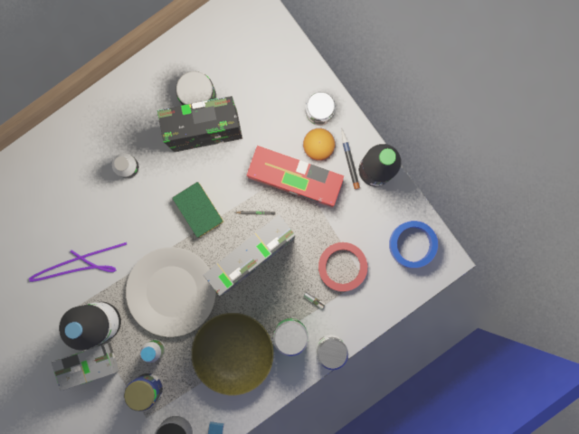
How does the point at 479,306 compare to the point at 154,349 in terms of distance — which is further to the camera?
the point at 479,306

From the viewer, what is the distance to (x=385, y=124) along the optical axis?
3.24 m

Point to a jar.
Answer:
[194, 88]

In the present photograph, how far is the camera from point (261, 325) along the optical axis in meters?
2.32

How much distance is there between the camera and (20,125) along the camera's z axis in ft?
7.55

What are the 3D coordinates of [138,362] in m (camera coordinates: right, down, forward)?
(-0.331, 0.319, 2.367)

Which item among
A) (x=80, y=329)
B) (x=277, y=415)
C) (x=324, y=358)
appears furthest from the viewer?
(x=277, y=415)

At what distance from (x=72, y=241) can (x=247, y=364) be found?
0.47 m

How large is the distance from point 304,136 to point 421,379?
99.3 centimetres

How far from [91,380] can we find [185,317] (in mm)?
242

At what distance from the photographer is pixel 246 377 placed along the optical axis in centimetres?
235.2

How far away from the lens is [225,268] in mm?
2073

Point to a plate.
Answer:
(170,292)

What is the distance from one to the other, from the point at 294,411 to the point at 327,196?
109.4 centimetres

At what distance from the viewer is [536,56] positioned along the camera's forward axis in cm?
325.0

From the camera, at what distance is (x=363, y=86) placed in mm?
3246

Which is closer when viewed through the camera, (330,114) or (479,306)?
(330,114)

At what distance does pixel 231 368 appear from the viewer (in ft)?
7.75

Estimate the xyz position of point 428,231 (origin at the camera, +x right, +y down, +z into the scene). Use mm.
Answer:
(301, 30, 2331)
